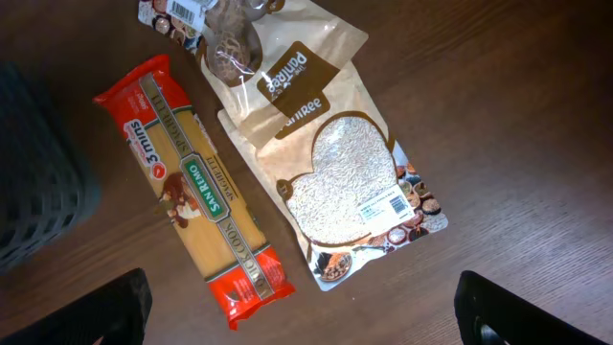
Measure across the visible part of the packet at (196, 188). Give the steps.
Actual span ≈ 29.7 cm
Opposite edges: (128, 74), (265, 303)
Span in the image = √((265 - 128)² + (303 - 74)²) = 267 px
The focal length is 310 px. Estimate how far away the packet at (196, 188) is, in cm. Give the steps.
Depth = focal length × actual span / span in the image = 310 × 29.7 / 267 = 34.5 cm
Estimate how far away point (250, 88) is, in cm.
32.4
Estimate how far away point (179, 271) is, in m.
0.38
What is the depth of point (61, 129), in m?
0.38
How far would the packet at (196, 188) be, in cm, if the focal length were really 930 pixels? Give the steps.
Depth = focal length × actual span / span in the image = 930 × 29.7 / 267 = 103.4 cm
